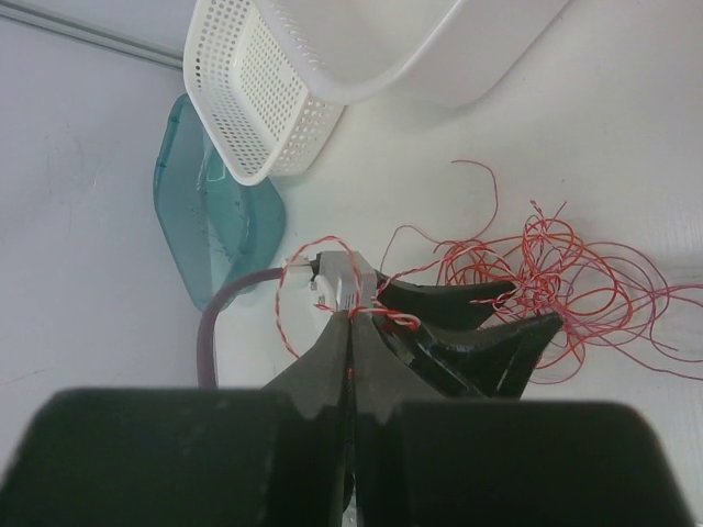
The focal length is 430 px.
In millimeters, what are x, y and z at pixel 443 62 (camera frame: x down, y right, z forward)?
(-152, 67, 321)

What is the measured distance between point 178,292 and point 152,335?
3.89 inches

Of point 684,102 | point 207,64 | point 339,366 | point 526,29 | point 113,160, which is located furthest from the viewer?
point 113,160

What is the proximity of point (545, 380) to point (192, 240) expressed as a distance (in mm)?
676

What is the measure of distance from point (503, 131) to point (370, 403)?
0.389 metres

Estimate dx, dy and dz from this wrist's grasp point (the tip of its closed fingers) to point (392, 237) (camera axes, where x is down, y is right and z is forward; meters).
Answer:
(-0.049, 0.047, 0.353)

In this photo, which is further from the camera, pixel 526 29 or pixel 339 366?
pixel 526 29

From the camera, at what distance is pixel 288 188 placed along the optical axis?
0.649 metres

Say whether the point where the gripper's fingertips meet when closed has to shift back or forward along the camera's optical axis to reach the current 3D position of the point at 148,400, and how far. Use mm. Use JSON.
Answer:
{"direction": "back", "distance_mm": 116}

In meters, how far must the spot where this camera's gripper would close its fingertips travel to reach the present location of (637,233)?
0.283

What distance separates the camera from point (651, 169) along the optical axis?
0.317 metres

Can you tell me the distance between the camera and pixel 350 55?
427 mm

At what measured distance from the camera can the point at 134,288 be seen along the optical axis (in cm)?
81.3

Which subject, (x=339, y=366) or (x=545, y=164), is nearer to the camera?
(x=339, y=366)

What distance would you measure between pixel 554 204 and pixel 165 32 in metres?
0.818

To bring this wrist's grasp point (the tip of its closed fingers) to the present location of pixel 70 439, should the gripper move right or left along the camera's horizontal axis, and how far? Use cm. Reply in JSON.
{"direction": "left", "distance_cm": 2.0}

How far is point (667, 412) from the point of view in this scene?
0.312 m

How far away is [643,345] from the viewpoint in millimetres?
322

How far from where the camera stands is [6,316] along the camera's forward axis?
0.670m

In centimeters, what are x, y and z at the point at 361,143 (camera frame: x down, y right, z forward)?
(-15.2, 1.0, 53.6)

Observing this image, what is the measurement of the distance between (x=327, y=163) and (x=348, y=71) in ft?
0.660

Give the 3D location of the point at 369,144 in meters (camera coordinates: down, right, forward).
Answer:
(-0.148, 0.019, 0.527)

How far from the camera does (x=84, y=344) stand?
742 mm

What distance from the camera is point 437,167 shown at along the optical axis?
1.496 ft

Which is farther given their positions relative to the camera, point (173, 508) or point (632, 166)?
point (632, 166)

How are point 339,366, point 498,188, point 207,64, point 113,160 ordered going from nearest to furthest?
point 339,366, point 498,188, point 207,64, point 113,160

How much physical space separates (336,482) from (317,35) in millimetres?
439
